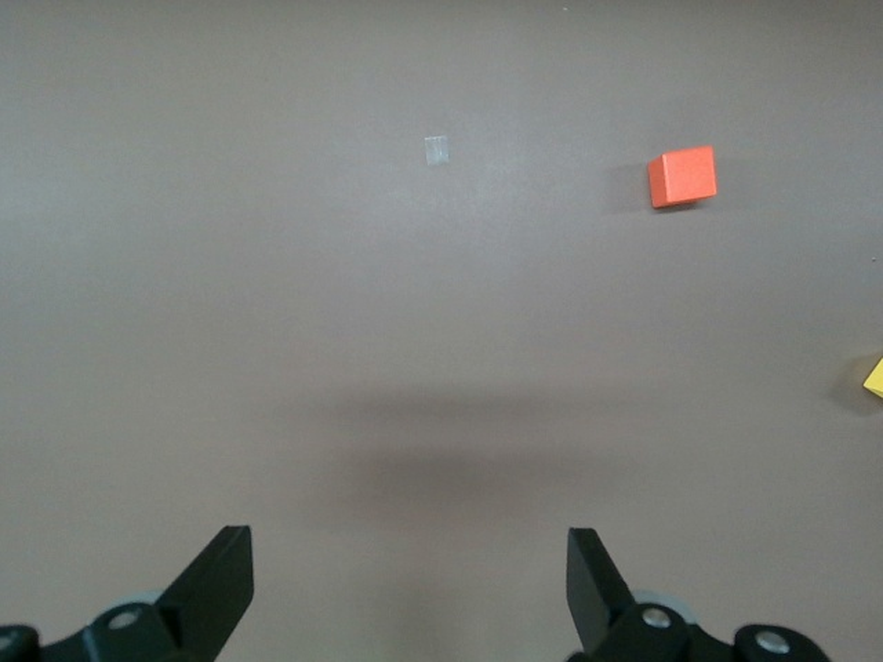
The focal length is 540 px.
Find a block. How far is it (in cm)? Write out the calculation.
Location: (682, 175)
Endpoints: (678, 151), (686, 201)
Size in pixels = sqrt((686 - 678)**2 + (201 - 151)**2) = 51 px
True size ~ 5.0 cm
Distance from the camera = focal length * true size / size in pixels = 540 * 5.0 / 51 = 52.9 cm
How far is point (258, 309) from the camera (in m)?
0.614
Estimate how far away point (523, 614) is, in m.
0.641
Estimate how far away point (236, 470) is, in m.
0.639
